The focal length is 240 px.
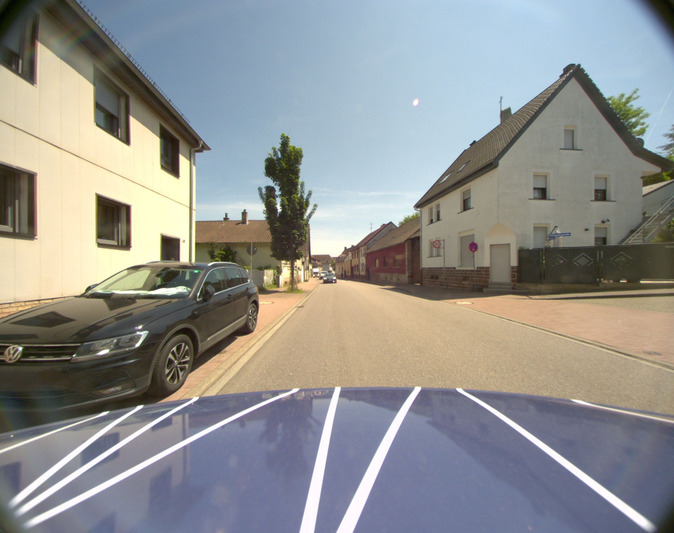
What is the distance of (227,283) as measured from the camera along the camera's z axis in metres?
4.68

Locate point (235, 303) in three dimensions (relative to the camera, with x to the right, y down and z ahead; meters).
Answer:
(-2.04, 0.68, 4.68)

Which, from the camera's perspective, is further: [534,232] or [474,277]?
[474,277]

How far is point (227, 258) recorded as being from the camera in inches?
787

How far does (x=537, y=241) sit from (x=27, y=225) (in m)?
18.5

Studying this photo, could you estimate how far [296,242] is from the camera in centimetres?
1468

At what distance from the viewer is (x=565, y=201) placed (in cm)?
1289

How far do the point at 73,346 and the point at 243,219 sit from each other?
75.6ft

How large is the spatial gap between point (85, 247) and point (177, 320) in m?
4.00

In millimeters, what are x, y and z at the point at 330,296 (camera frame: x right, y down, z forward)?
(-460, 1674, 14720)

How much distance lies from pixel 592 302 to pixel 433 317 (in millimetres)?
6956

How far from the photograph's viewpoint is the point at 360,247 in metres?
45.4

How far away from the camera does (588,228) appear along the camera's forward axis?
13.1 metres

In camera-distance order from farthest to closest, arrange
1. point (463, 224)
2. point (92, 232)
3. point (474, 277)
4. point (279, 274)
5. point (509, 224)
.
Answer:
point (279, 274) → point (463, 224) → point (474, 277) → point (509, 224) → point (92, 232)

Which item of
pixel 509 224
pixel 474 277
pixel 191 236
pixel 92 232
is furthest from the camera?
pixel 474 277

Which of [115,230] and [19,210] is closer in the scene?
[19,210]

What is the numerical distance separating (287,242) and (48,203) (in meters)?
10.7

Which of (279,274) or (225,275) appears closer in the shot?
(225,275)

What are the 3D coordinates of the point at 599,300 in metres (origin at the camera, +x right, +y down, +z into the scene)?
(10.31, 1.25, 9.35)

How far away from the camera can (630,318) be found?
6.93 m

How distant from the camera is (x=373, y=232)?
5348 cm

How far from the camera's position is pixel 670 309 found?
7.45 metres

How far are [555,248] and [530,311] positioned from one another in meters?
5.47
